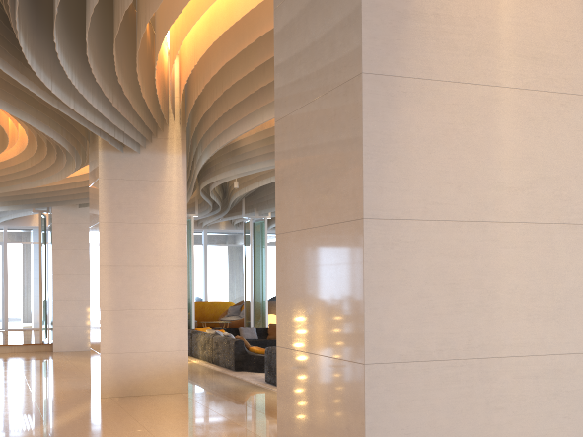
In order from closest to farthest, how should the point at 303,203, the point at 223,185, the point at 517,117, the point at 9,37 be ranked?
1. the point at 517,117
2. the point at 303,203
3. the point at 9,37
4. the point at 223,185

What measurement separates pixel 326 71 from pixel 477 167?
862 mm

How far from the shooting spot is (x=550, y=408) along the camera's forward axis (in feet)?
13.1

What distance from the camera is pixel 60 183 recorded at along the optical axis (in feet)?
65.9

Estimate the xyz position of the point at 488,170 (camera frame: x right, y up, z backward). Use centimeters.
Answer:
(90, 22, -396)

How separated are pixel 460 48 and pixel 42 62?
5602mm

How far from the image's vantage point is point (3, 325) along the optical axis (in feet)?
94.3

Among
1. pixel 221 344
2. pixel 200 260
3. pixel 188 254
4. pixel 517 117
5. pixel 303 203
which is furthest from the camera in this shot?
pixel 200 260

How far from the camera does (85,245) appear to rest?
2220 centimetres

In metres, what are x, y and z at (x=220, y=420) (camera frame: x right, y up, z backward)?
(-0.83, -2.38, -10.30)

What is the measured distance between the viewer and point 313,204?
4353 mm

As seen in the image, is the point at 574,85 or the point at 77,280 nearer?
the point at 574,85

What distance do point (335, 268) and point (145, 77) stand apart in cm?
754

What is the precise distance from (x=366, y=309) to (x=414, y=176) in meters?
0.63

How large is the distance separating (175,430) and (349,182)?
6.47 metres

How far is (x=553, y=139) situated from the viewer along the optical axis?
4.09 m

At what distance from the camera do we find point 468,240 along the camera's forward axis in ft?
12.8

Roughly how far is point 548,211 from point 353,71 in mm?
1132

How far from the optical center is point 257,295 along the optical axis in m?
24.5

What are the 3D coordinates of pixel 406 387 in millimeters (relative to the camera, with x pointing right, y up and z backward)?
(502, -736, -3757)

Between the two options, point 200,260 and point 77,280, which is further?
point 200,260

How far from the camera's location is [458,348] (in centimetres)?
385

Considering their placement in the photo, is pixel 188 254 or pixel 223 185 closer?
pixel 223 185
